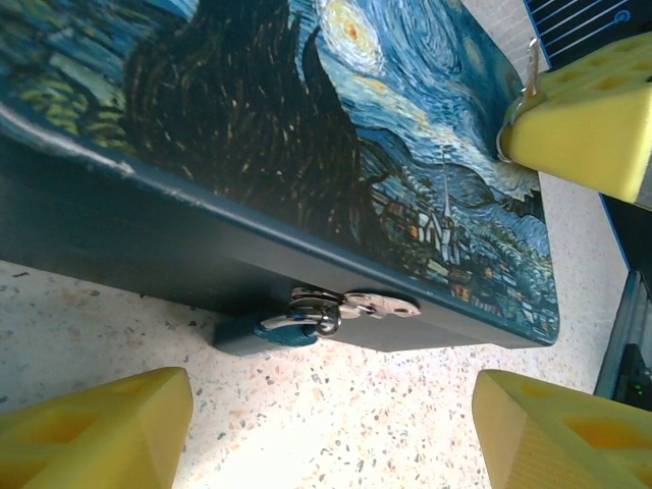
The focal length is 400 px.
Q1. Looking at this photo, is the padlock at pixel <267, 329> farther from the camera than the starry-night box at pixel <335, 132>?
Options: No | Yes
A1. Yes

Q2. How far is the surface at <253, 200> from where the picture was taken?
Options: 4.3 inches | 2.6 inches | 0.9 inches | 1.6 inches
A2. 2.6 inches

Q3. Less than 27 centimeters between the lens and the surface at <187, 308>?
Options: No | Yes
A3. Yes

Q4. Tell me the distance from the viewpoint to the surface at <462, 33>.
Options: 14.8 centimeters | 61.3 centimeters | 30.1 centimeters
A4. 14.8 centimeters

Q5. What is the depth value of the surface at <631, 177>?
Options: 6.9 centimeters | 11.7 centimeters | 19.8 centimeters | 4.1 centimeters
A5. 11.7 centimeters

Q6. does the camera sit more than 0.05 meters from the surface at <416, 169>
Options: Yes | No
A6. Yes

